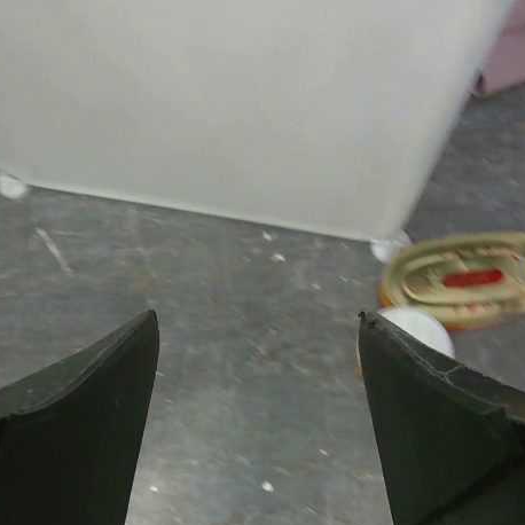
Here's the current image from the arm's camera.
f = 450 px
[request] gripper pushed 10 cm where it points... still short of the oval gold tin at [472, 280]? Return a boolean.
[reply] true
[request] For alignment with the oval gold tin at [472, 280], would you move the gripper left or right?
[reply] right
